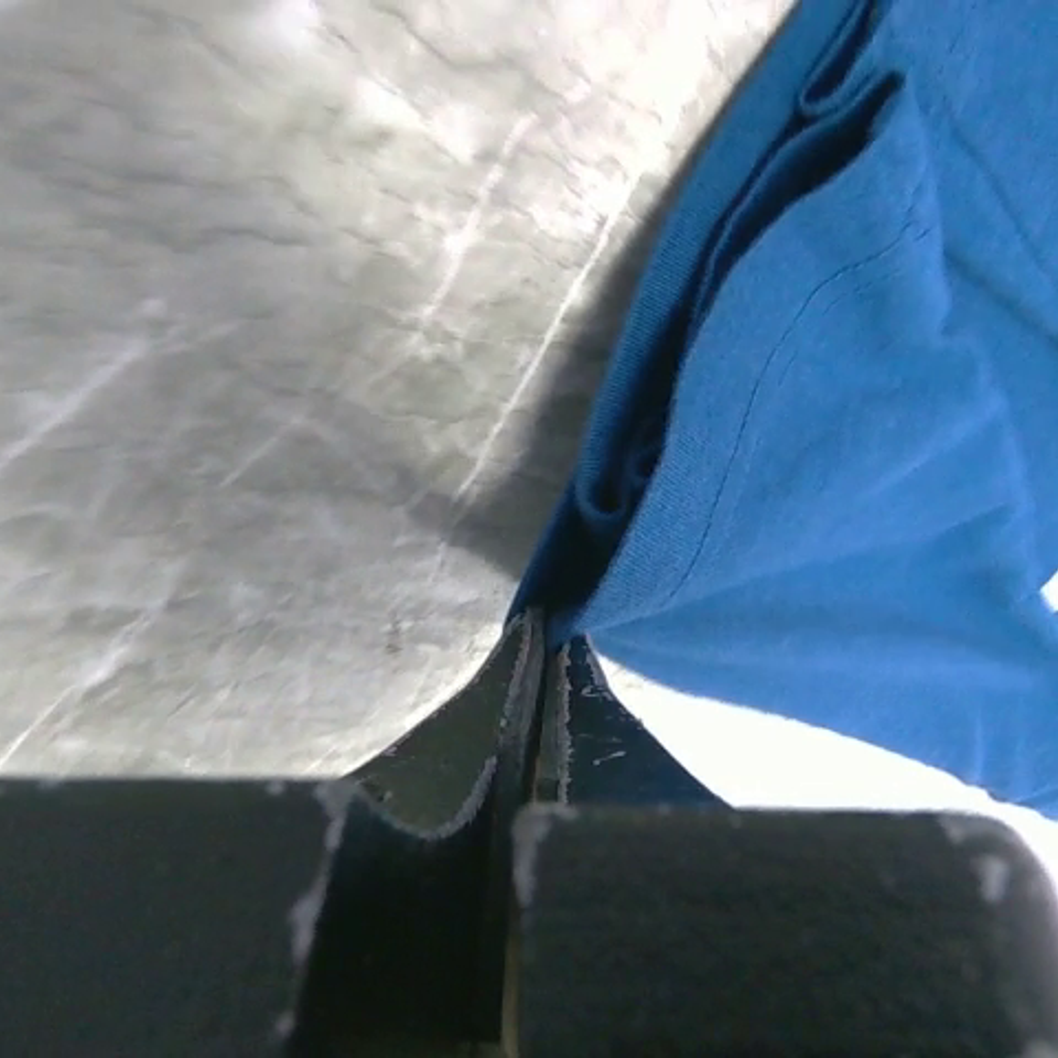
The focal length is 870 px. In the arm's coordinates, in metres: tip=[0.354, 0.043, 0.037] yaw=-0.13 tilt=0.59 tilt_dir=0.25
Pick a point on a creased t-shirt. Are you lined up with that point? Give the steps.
Creased t-shirt: pixel (966, 307)
Where the gripper would land: (480, 545)
Error right in the image ≈ 0.124 m
Error up in the image ≈ 0.024 m
Image right, in the arm's axes = (cos(yaw), sin(yaw)) = (cos(-0.13), sin(-0.13)) = (0.992, -0.130)
Image up, in the arm's axes = (-sin(yaw), cos(yaw)) = (0.130, 0.992)
Move = error right · image right + error up · image up = 0.124 · (0.992, -0.130) + 0.024 · (0.130, 0.992) = (0.126, 0.008) m
Target = tip + move = (0.354, 0.043) + (0.126, 0.008) = (0.480, 0.051) m
Distance to move = √(0.126² + 0.008²) = 0.126 m
Lined up (within 0.02 m)? 0.126 ≥ 0.02, so no
